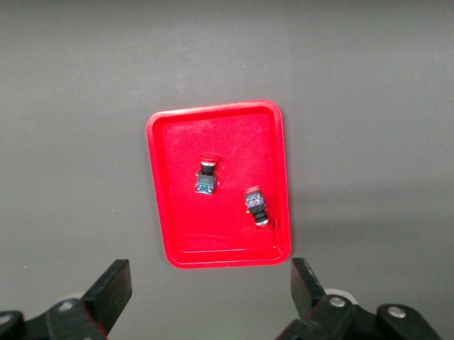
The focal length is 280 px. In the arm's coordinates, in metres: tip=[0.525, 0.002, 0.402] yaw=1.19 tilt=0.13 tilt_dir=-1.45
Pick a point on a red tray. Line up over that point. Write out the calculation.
Red tray: pixel (208, 230)
Where the gripper would land: (246, 174)
Offset right in the picture ≈ -0.082 m
Offset up in the picture ≈ -0.124 m
Picture right, in the arm's axes = (cos(yaw), sin(yaw)) = (cos(1.19), sin(1.19)) = (0.372, 0.928)
Picture up, in the arm's axes = (-sin(yaw), cos(yaw)) = (-0.928, 0.372)
Move = offset right × picture right + offset up × picture up = -0.082 × (0.372, 0.928) + (-0.124) × (-0.928, 0.372) = (0.085, -0.122) m
Target = tip + move = (0.525, 0.002) + (0.085, -0.122) = (0.610, -0.120) m
Length of the move = √(0.085² + (-0.122)²) = 0.149 m
Lined up before the move (within 0.02 m)? 0.149 ≥ 0.02, so no
